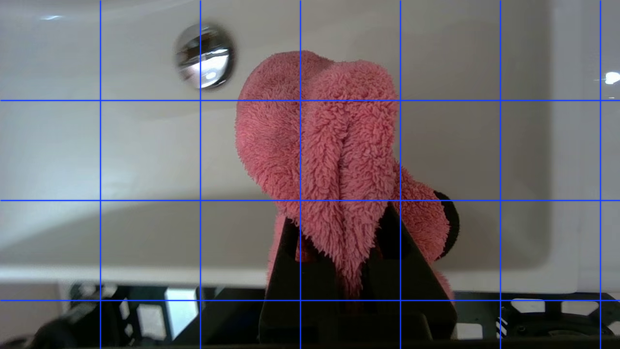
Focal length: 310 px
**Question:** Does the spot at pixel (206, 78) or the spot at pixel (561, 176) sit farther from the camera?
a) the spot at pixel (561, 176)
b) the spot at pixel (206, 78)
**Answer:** b

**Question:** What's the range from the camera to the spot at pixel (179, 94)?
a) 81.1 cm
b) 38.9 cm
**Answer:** b

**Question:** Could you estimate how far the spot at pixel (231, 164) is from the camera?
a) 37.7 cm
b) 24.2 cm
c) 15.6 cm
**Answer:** a

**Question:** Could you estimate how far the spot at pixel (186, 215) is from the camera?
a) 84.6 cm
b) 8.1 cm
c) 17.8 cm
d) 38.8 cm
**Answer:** d

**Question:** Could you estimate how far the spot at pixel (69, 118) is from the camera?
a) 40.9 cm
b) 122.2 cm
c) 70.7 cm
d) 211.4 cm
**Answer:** a

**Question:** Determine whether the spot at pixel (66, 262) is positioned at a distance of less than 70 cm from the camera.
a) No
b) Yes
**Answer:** b

